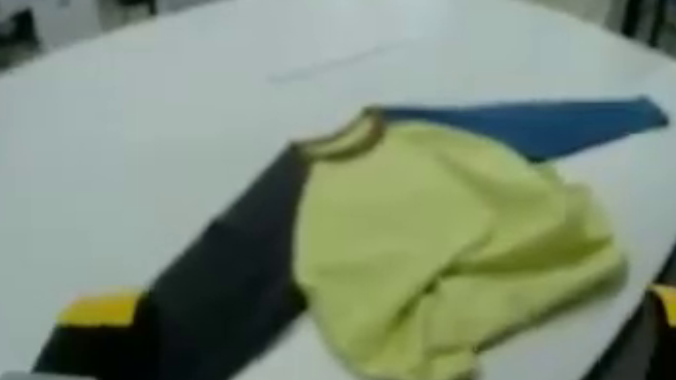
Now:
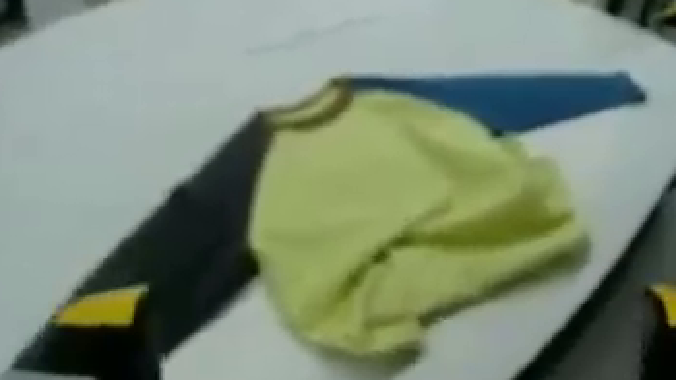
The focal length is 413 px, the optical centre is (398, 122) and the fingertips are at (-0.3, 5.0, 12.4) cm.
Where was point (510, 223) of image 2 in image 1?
[551, 250]
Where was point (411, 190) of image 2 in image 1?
[454, 221]
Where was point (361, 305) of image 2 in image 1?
[419, 336]
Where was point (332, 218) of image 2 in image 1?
[377, 250]
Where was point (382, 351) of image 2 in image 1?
out of view
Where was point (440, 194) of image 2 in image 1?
[483, 224]
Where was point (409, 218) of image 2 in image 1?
[455, 248]
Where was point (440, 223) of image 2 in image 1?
[486, 253]
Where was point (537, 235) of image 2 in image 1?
[577, 261]
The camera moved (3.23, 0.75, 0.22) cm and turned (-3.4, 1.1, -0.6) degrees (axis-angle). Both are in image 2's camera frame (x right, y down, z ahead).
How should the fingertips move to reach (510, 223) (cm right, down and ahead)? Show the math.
Match in image 1: (551, 250)
Lens distortion: too large to triangulate
Estimated depth ≈ 33.3 cm
Right of the camera ≈ 9.5 cm
Down from the camera ≈ 8.6 cm
From the fingertips = (right, down, depth) − fingertips = (9.5, 8.6, 33.3) − (-0.3, 5.0, 12.4) = (9.8, 3.6, 20.9) cm
Between the fingers? no
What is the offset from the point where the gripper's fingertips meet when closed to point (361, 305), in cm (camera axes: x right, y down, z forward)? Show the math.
Match in image 1: (419, 336)
Lens distortion: large, but it mostly cancels out here
With the camera's turn undone = (419, 336) rotated by (3.4, -1.1, 0.6) degrees = (409, 306)
Shift in x = 409 − 361 = 48 px
Pixels from centre = 409 − 398 = 11 px
Depth = (focal length × move right − pixels from centre × move ahead) / shift = (413 × 3.23 − 11 × 0.22) / 48 = (1333.99 − 2.42) / 48 = 1331.57 / 48 = 27.7 cm
Right of the camera ≈ -2.6 cm
Down from the camera ≈ 13.2 cm
From the fingertips = (right, down, depth) − fingertips = (-2.6, 13.2, 27.7) − (-0.3, 5.0, 12.4) = (-2.3, 8.2, 15.3) cm
Between the fingers? no
